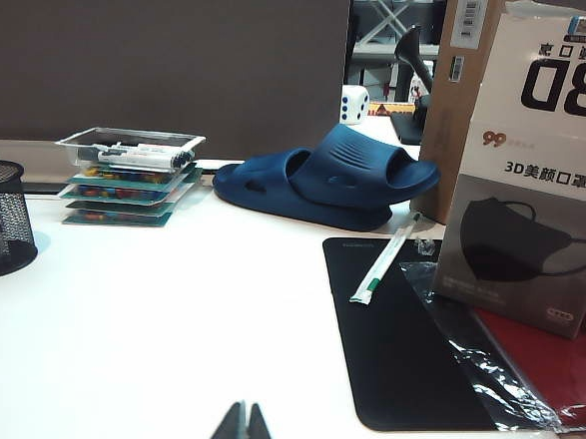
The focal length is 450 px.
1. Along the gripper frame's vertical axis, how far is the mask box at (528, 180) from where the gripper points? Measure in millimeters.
Move 68 mm down.
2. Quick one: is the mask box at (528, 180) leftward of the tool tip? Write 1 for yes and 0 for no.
0
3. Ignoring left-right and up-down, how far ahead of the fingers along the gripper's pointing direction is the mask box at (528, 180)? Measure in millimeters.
About 273 mm, forward only.
